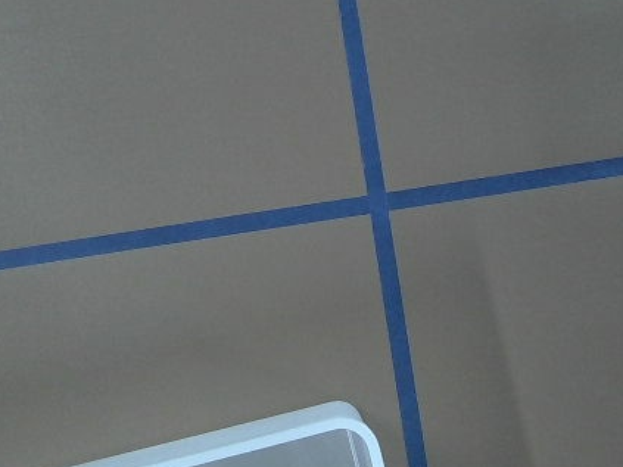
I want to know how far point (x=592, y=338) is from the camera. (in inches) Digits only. 13.8
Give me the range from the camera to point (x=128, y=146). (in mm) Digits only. 377
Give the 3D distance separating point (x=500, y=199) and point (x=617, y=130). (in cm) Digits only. 7.2
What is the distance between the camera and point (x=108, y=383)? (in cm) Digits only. 36.8
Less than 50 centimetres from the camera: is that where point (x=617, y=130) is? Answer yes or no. yes
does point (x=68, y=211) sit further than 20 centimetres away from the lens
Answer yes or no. yes
